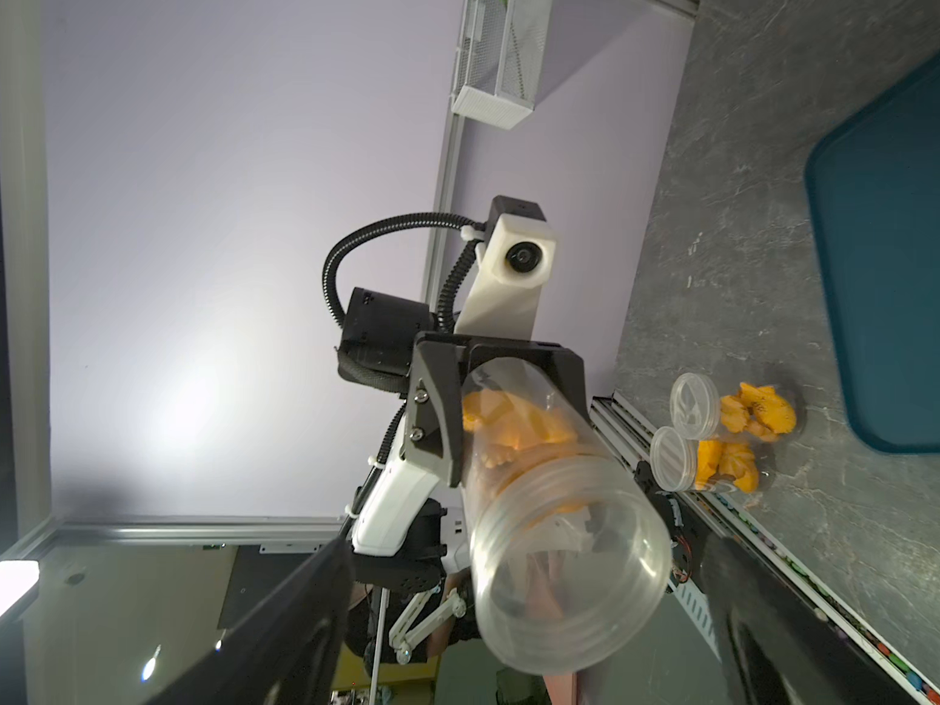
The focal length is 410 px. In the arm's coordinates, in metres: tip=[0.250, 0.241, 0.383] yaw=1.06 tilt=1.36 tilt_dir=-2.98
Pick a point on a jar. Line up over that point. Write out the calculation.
Jar: pixel (573, 563)
Going straight down, the gripper lands: right of the image
Offset right in the image ≈ -0.027 m
Offset up in the image ≈ -0.003 m
Image right, in the arm's axes = (cos(yaw), sin(yaw)) = (cos(1.06), sin(1.06)) = (0.489, 0.872)
Image up, in the arm's axes = (-sin(yaw), cos(yaw)) = (-0.872, 0.489)
Move = offset right × image right + offset up × image up = -0.027 × (0.489, 0.872) + (-0.003) × (-0.872, 0.489) = (-0.011, -0.025) m
Goal = tip + move = (0.250, 0.241) + (-0.011, -0.025) = (0.239, 0.216) m
Distance to move = √((-0.011)² + (-0.025)²) = 0.027 m
Lined up before moving (within 0.02 m)? 0.027 ≥ 0.02, so no
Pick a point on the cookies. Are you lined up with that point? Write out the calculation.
Cookies: pixel (516, 423)
Going straight down, the gripper lands: right of the image
Offset right in the image ≈ -0.060 m
Offset up in the image ≈ 0.043 m
Image right, in the arm's axes = (cos(yaw), sin(yaw)) = (cos(1.06), sin(1.06)) = (0.489, 0.872)
Image up, in the arm's axes = (-sin(yaw), cos(yaw)) = (-0.872, 0.489)
Move = offset right × image right + offset up × image up = -0.060 × (0.489, 0.872) + 0.043 × (-0.872, 0.489) = (-0.067, -0.031) m
Goal = tip + move = (0.250, 0.241) + (-0.067, -0.031) = (0.183, 0.210) m
Distance to move = √((-0.067)² + (-0.031)²) = 0.074 m
Lined up (within 0.02 m)? 0.074 ≥ 0.02, so no
